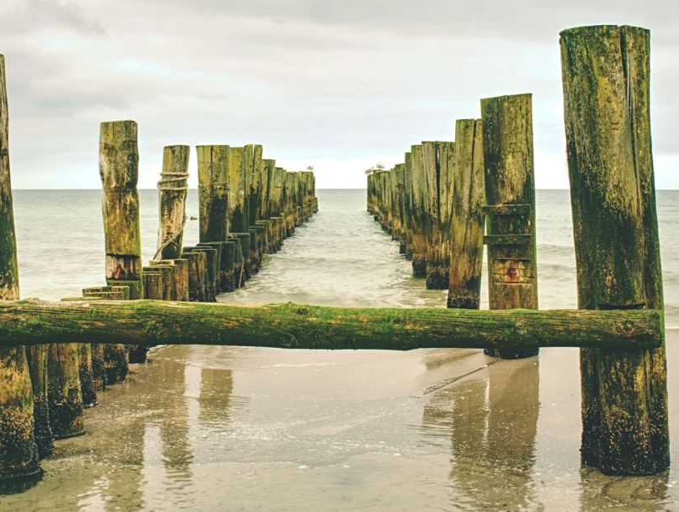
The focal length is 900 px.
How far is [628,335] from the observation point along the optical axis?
4605 millimetres

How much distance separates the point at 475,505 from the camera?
14.7 ft

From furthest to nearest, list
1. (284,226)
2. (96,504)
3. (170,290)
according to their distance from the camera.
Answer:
(284,226) → (170,290) → (96,504)

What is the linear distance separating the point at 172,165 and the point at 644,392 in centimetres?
777

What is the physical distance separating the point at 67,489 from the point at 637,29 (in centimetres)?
392

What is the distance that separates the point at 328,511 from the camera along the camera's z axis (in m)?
4.38

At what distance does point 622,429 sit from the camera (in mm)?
4785

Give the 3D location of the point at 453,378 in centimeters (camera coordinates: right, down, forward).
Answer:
(93, 99, 731)

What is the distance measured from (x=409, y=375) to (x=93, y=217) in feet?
189

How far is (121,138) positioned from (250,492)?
13.8 feet

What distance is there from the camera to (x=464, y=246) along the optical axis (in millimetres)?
10016

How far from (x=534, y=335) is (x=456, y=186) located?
5519mm

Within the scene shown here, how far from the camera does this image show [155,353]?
28.5 ft

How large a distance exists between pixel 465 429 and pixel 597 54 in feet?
8.19

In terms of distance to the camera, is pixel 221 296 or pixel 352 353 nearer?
pixel 352 353

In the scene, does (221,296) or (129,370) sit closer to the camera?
(129,370)

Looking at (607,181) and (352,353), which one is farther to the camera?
(352,353)

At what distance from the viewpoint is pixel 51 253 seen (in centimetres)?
2698

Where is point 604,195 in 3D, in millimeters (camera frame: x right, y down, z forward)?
(1387, -318, 4750)

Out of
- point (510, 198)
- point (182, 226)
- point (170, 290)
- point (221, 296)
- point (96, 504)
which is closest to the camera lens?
point (96, 504)

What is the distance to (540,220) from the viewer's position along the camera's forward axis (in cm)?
5337

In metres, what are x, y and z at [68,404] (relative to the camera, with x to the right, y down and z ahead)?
(-1.72, 0.94, 5.64)

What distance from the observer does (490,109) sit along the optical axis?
7322 millimetres
